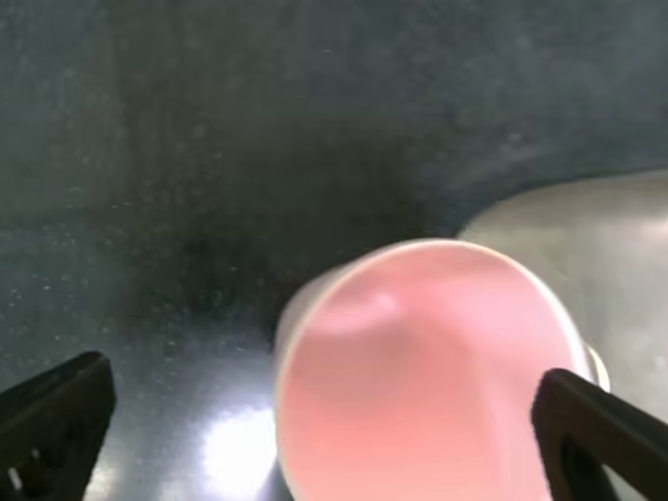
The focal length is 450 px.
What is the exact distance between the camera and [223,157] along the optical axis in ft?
0.563

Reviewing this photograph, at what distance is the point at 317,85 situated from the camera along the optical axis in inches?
7.26

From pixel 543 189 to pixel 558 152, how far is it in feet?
0.066

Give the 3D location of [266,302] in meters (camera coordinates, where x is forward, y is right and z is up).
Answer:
(0.175, -0.027, -0.020)

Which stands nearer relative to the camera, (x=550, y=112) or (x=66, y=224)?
(x=66, y=224)

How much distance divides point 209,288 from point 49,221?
61mm

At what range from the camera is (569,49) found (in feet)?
0.737

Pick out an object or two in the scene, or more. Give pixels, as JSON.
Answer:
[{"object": "pink cup", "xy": [429, 368]}]

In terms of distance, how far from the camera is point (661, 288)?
238 millimetres

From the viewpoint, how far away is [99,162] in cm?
15.8

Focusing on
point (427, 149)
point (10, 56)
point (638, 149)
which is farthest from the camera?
point (638, 149)

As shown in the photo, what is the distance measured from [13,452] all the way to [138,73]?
0.145 metres

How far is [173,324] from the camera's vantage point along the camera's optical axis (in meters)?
0.164

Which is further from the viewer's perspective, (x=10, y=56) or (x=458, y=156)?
(x=458, y=156)

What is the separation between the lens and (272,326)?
0.175 meters

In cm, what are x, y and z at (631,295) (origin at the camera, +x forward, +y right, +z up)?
(23.1, 14.5, -2.2)

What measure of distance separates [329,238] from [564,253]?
0.116 metres

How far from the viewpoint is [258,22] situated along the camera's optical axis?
17.8cm
